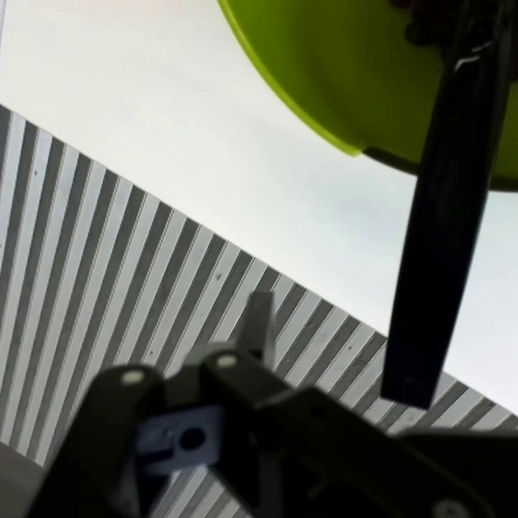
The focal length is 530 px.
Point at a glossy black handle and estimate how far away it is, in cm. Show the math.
Pixel: (466, 123)
Endpoints: (414, 192), (483, 207)
Span in the image = √((483 - 414)² + (207 - 192)²) = 71 px
Physical span ≈ 1.9 cm
Distance = focal length × physical span / span in the image = 530 × 1.9 / 71 = 14.2 cm
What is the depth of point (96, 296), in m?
1.428
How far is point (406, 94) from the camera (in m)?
0.198
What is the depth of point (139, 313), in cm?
141.6
